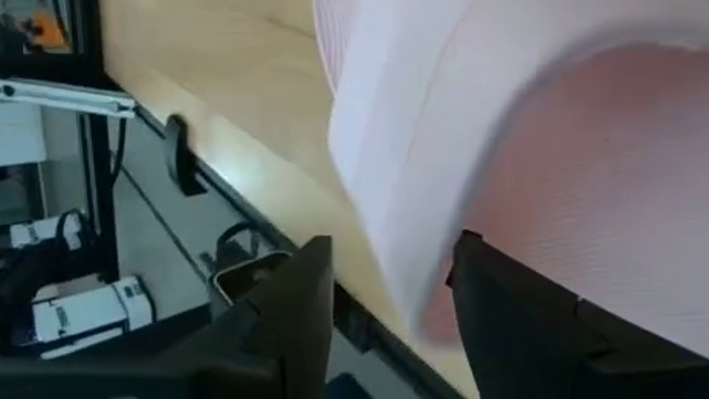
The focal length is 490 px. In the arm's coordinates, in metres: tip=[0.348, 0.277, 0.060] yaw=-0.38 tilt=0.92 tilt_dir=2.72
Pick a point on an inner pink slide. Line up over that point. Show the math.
Inner pink slide: at (570, 116)
Where the gripper would land: (410, 247)
Error right in the image ≈ 0.008 m
Error up in the image ≈ 0.026 m
Image right, in the arm's axes = (cos(yaw), sin(yaw)) = (cos(-0.38), sin(-0.38)) = (0.929, -0.371)
Image up, in the arm's axes = (-sin(yaw), cos(yaw)) = (0.371, 0.929)
Move = error right × image right + error up × image up = 0.008 × (0.929, -0.371) + 0.026 × (0.371, 0.929) = (0.017, 0.021) m
New position = tip + move = (0.348, 0.277) + (0.017, 0.021) = (0.365, 0.298) m
Distance to move = √(0.017² + 0.021²) = 0.027 m
Lined up already (within 0.02 m)? 0.027 ≥ 0.02, so no
